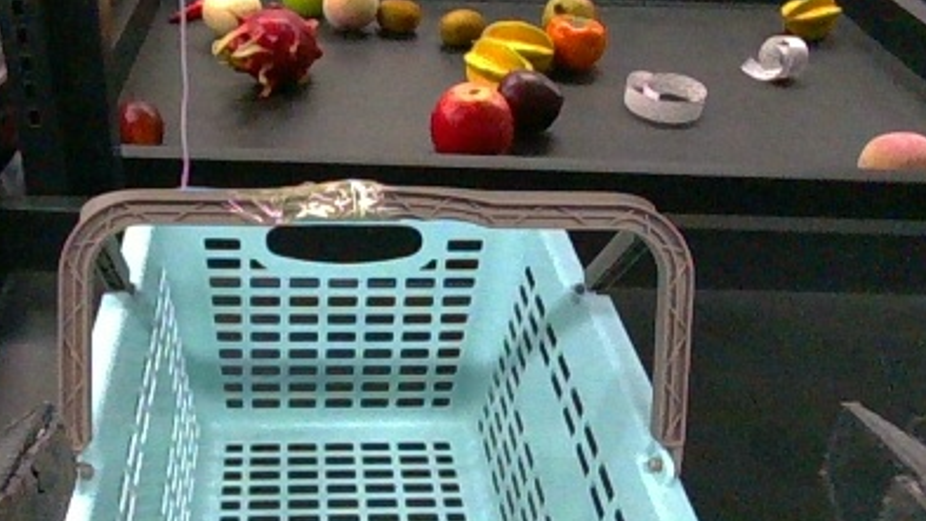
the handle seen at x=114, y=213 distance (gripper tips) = 35.0 centimetres
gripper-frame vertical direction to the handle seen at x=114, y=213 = down
